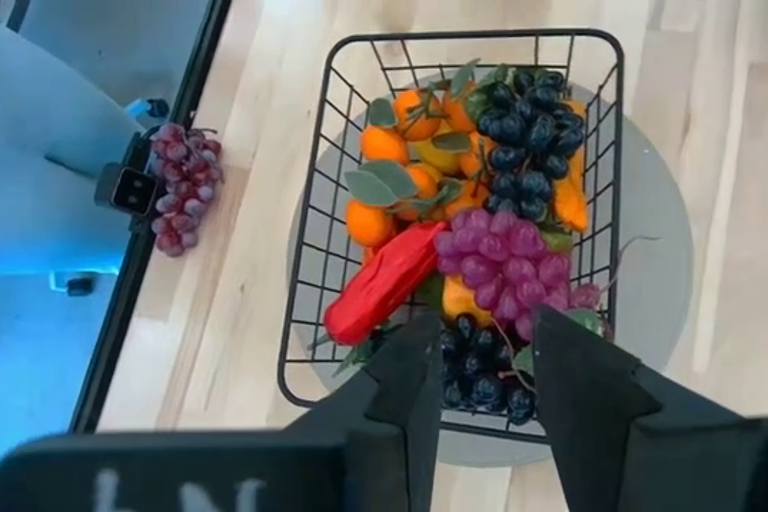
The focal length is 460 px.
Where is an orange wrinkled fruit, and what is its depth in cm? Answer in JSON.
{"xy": [371, 222], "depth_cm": 35.6}
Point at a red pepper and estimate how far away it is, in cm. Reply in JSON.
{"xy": [396, 271], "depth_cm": 35.4}
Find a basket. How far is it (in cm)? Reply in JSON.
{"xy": [589, 59], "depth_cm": 45.2}
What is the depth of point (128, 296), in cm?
49.9
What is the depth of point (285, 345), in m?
0.323
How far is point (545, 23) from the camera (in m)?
0.468
